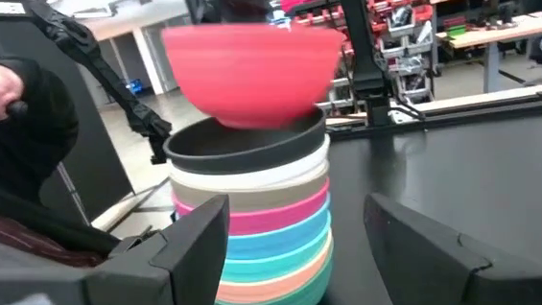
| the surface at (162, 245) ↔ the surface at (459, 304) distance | 6 centimeters. |
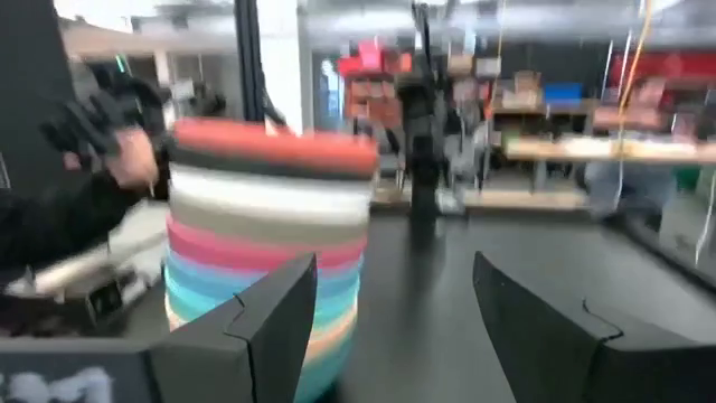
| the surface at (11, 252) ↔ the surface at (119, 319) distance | 17 centimeters. |
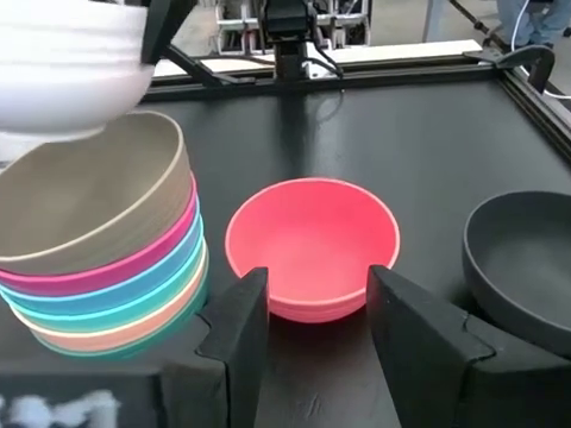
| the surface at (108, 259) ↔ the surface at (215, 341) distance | 19 centimeters. |
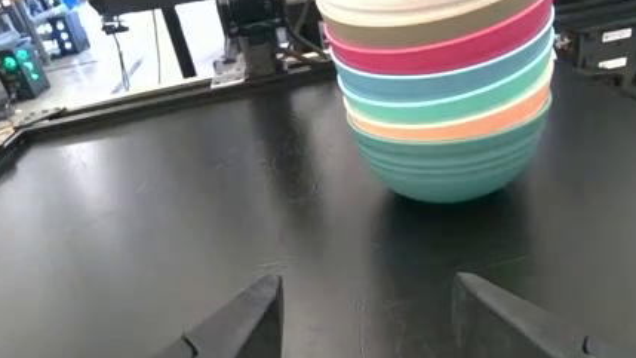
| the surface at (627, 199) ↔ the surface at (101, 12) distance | 125 centimeters. |
